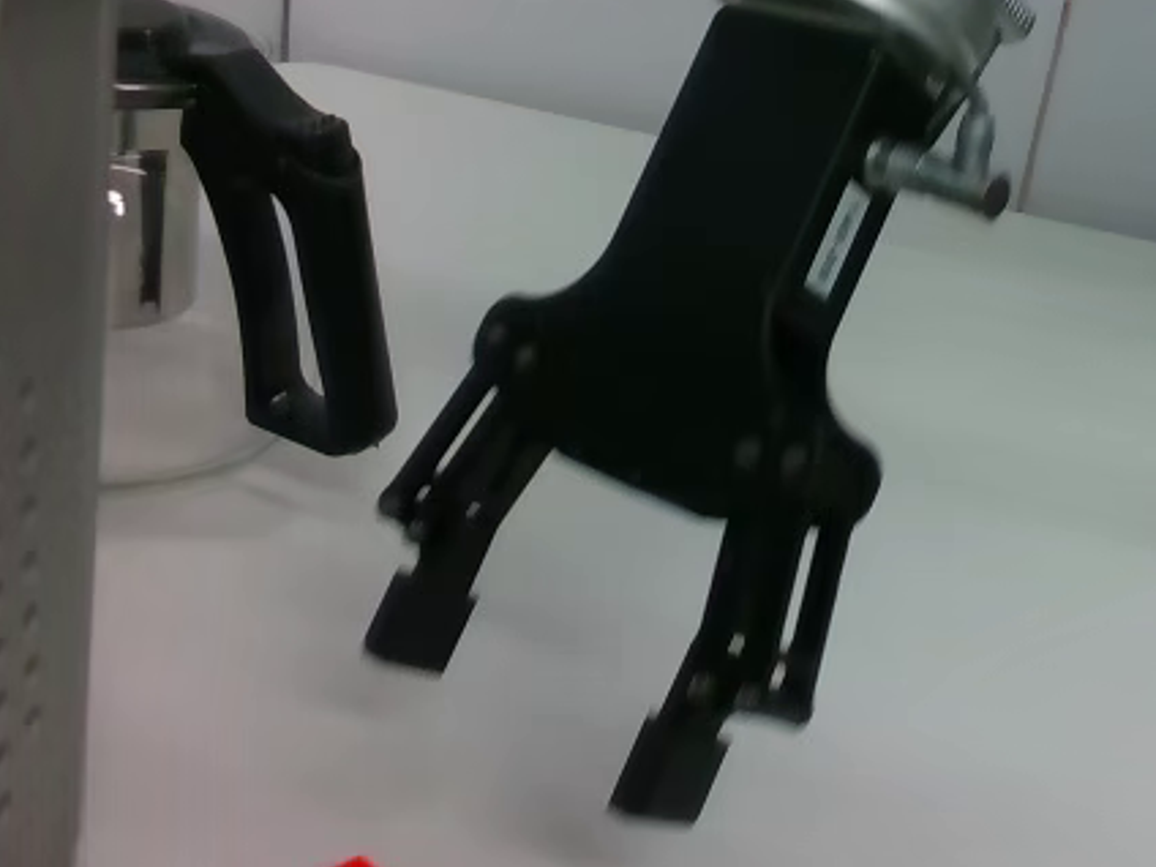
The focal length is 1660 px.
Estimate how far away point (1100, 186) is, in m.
0.843
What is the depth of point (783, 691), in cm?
33.2
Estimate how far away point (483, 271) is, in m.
0.647
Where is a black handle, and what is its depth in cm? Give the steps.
Position in the image: (290, 295)
Edge pixels: (232, 25), (349, 454)
Size in pixels = sqrt((349 - 232)^2 + (454 - 25)^2) = 445 px
Actual size: about 12.0 cm
Depth = focal length * actual size / size in pixels = 1660 * 12.0 / 445 = 44.8 cm
